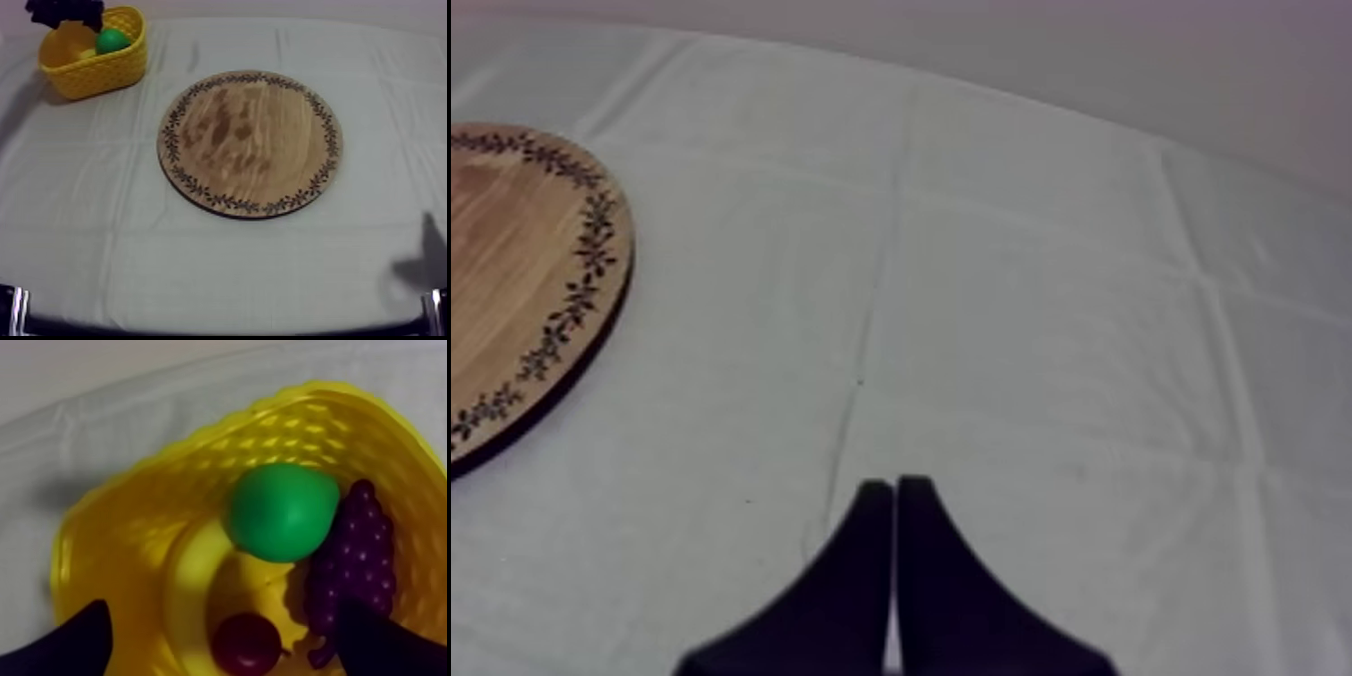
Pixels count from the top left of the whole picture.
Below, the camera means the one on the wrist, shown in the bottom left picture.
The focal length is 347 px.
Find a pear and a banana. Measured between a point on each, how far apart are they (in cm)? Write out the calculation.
Pear: at (282, 512), depth ≈ 20.6 cm
Banana: at (188, 581), depth ≈ 24.2 cm
Difference in the image plane ≈ 7.7 cm
Depth difference = 24.2 - 20.6 = 3.6 cm
Total distance = √(difference in the image plane² + depth difference²) = √(7.7² + 3.6²) = 8.5 cm
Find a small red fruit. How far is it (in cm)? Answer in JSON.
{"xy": [247, 644], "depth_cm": 22.6}
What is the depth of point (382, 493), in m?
0.226
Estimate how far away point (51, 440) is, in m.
0.307
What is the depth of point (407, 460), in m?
0.181
